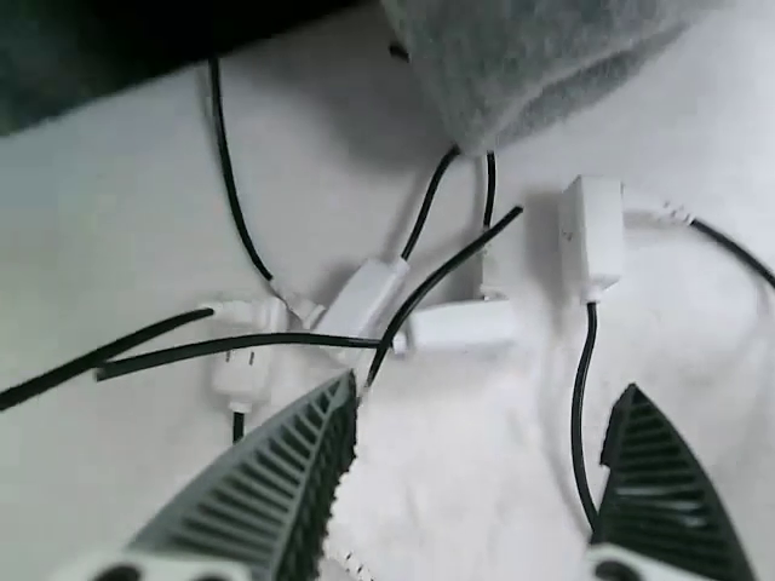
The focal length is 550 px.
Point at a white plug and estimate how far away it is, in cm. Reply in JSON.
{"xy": [590, 205], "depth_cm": 25.5}
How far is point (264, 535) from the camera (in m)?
0.08
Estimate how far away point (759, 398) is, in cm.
25.2
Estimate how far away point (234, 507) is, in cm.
8.7
